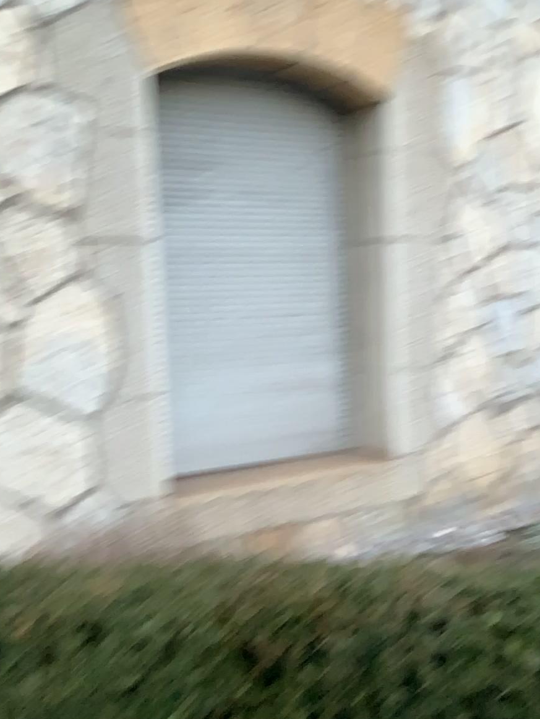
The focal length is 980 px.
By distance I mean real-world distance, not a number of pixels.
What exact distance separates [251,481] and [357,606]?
306cm

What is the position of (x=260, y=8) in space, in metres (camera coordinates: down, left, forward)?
(-1.64, 0.04, 4.53)

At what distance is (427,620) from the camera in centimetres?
177

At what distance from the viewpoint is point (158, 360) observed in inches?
184

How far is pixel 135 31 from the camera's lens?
418cm

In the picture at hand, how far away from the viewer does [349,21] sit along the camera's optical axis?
485cm

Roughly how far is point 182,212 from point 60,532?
5.37ft

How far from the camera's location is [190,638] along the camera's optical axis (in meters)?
1.73

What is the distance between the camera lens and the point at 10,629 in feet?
6.00

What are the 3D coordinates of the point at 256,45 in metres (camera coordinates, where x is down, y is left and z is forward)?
(-1.46, 0.07, 4.51)

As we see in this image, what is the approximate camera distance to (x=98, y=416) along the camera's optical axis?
4.20m

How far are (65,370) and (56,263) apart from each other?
0.43 metres

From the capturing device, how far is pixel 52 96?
12.9ft

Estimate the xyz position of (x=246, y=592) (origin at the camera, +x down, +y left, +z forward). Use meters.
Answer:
(0.45, 0.04, 1.92)

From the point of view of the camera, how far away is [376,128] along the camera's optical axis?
4.95m
